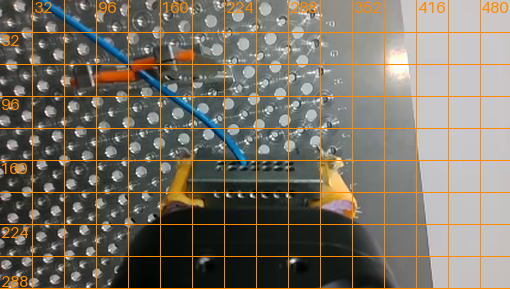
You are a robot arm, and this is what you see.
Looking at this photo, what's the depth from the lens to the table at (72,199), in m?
0.308 m.
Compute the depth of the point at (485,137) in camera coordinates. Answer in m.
0.309 m.
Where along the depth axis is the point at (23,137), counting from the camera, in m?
0.298 m.
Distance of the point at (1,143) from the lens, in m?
0.300 m.
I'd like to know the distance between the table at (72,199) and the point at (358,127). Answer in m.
0.246 m.
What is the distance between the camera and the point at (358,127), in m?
0.299 m.
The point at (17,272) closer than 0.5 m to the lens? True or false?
True.
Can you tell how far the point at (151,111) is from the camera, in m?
0.292 m.
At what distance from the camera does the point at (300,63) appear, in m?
0.290 m.
